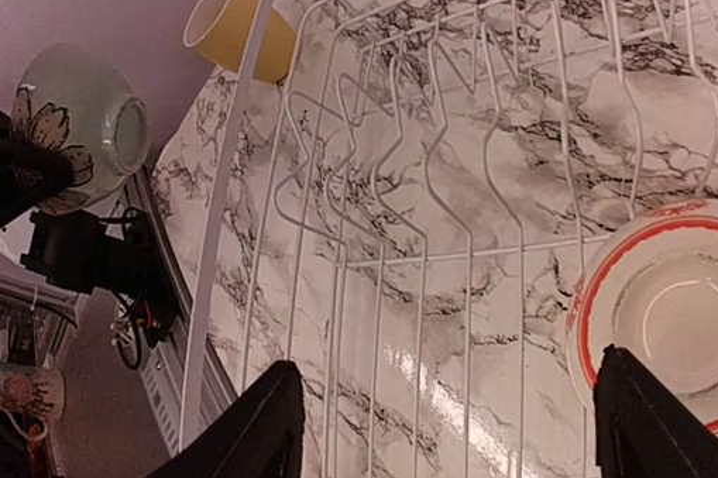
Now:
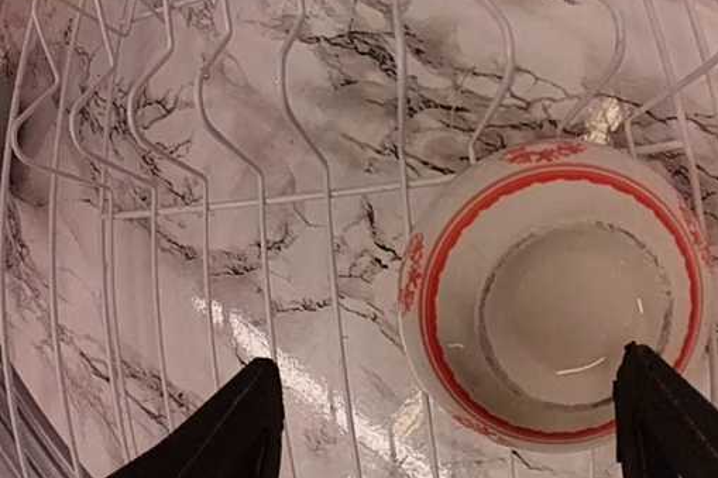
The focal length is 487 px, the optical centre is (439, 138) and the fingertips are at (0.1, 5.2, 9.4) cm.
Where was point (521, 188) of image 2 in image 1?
[654, 234]
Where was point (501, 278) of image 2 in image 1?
[629, 295]
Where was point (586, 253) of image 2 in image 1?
[691, 277]
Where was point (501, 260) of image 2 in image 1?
[629, 281]
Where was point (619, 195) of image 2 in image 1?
out of view
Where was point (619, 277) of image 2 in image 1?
[715, 295]
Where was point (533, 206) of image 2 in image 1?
[659, 246]
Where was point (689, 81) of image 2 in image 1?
out of view
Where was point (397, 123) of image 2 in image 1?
[578, 193]
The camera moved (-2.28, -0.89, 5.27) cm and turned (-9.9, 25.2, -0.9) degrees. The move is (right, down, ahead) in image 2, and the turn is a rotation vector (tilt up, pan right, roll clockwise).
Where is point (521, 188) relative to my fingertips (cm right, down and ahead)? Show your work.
In image 1: (654, 234)
Lens distortion: too large to triangulate
Depth by eye ≈ 13.3 cm
Right of the camera = (x − centre x) × depth / focal length = (521 − 439) × 13.3 / 487 = 2.2 cm
Down from the camera = (y − centre y) × depth / focal length = (188 − 138) × 13.3 / 487 = 1.4 cm
Offset = (right, down, depth) − fingertips = (2.2, 1.4, 13.3) − (0.1, 5.2, 9.4) = (2.1, -3.8, 3.9) cm
Is that point where the fingertips would close? no
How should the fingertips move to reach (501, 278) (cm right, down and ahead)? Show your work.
In image 1: (629, 295)
Lens distortion: too large to triangulate
Depth by eye ≈ 11.2 cm
Right of the camera = (x − centre x) × depth / focal length = (501 − 439) × 11.2 / 487 = 1.4 cm
Down from the camera = (y − centre y) × depth / focal length = (278 − 138) × 11.2 / 487 = 3.2 cm
Offset = (right, down, depth) − fingertips = (1.4, 3.2, 11.2) − (0.1, 5.2, 9.4) = (1.3, -2.0, 1.8) cm
Is that point where the fingertips would close? no
